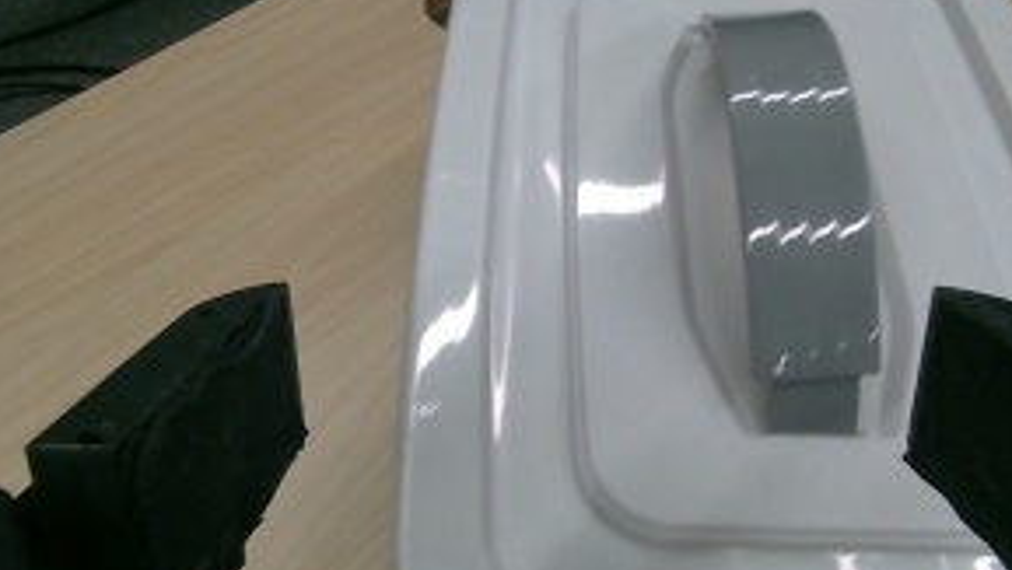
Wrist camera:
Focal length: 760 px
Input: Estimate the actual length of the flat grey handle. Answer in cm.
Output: approx. 9.6 centimetres
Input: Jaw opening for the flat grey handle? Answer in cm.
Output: approx. 2.7 centimetres
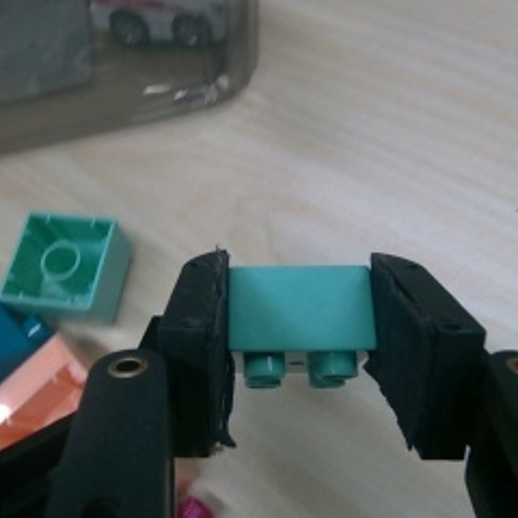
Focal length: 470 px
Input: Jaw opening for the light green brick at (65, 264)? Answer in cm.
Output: approx. 3.6 centimetres
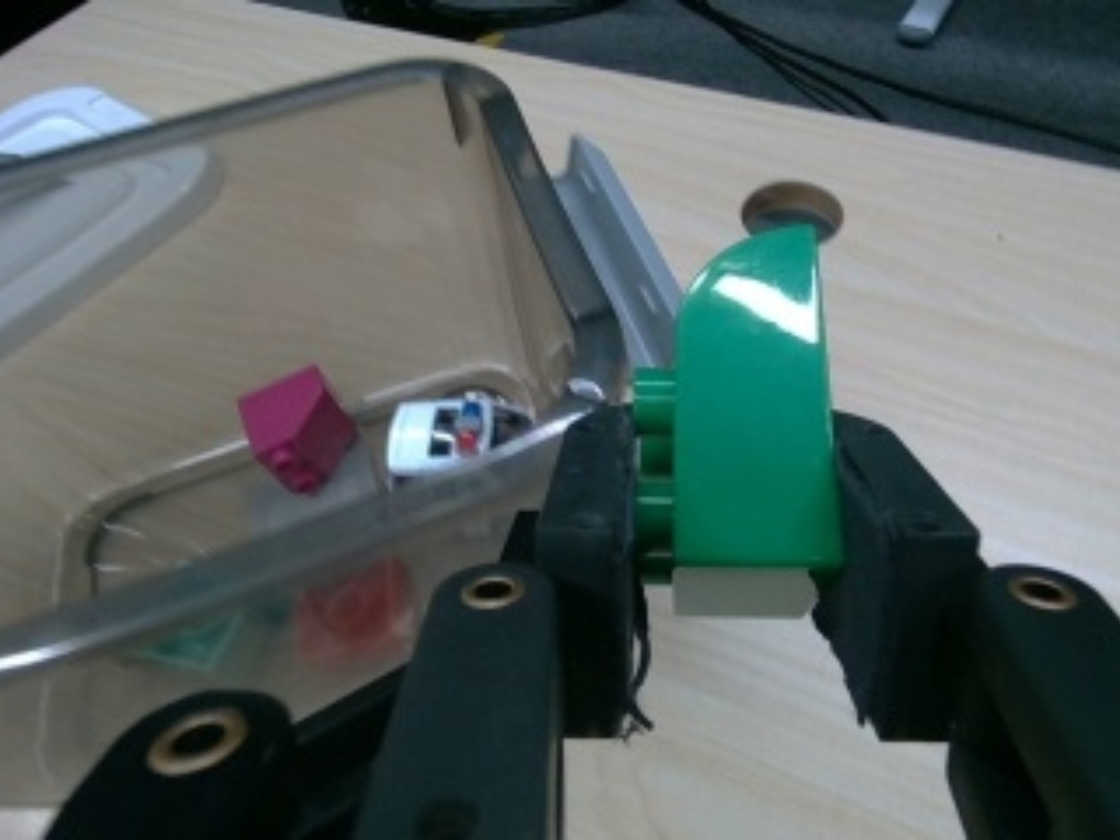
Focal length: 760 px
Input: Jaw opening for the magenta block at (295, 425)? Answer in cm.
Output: approx. 3.5 centimetres
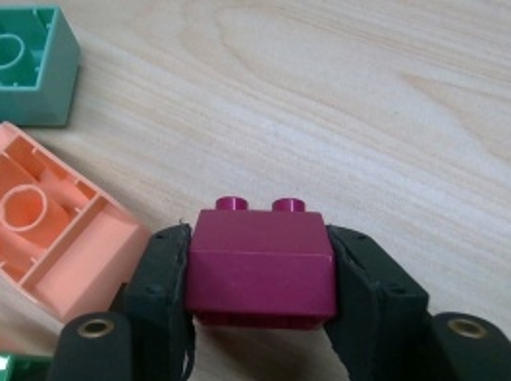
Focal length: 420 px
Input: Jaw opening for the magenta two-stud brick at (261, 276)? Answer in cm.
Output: approx. 2.8 centimetres
